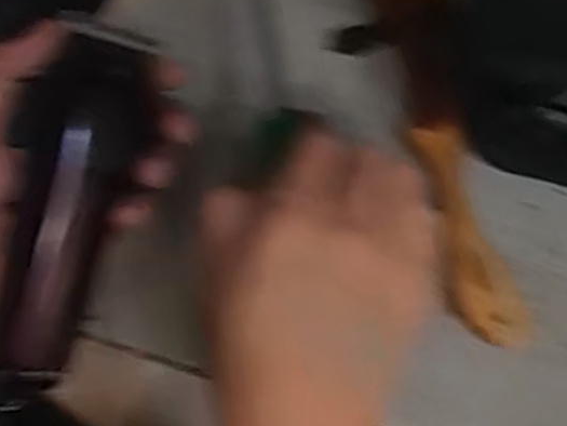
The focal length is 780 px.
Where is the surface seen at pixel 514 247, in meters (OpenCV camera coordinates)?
(0.120, 0.017, 0.386)

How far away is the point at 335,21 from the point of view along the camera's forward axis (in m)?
0.488

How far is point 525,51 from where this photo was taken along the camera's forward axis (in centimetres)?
42.0

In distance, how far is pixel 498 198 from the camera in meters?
0.400

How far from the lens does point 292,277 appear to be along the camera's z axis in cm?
31.8

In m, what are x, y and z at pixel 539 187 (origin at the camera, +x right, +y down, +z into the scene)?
(0.138, -0.013, 0.397)

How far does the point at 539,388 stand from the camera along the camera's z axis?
0.346 m

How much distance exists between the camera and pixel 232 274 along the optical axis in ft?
1.051

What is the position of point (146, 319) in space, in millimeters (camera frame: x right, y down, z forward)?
(-62, 51, 411)

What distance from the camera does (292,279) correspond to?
0.318 metres

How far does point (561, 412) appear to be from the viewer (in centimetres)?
33.9

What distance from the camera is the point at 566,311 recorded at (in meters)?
0.363
